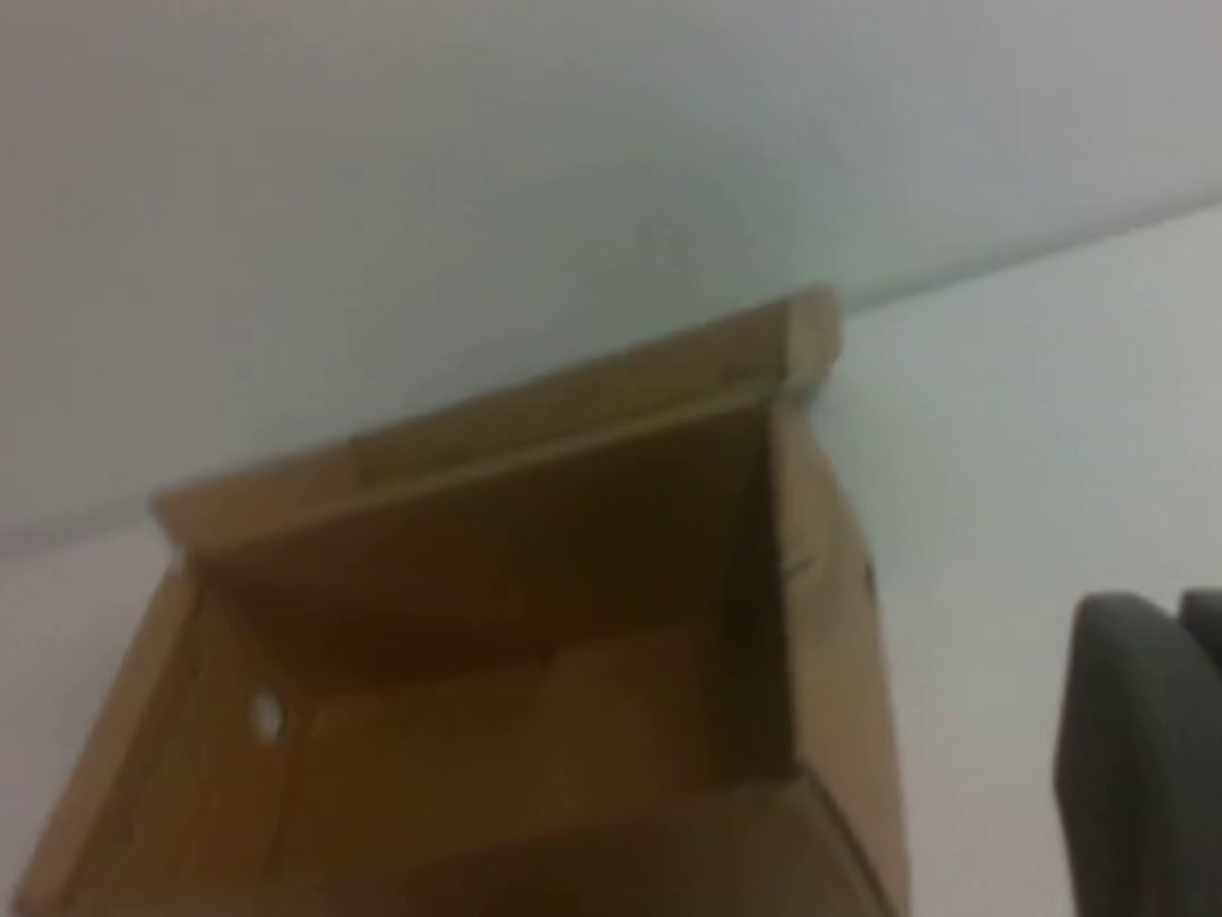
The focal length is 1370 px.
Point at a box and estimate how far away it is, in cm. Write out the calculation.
Pixel: (504, 678)
Opposite edges: (142, 627), (878, 627)
Span in the image = 878 - 142 = 736 px
Actual span: about 34.1 cm
Depth = focal length * actual span / span in the image = 1370 * 34.1 / 736 = 63.5 cm
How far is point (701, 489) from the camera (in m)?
0.620
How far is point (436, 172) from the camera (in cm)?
76.8
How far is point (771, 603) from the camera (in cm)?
66.5
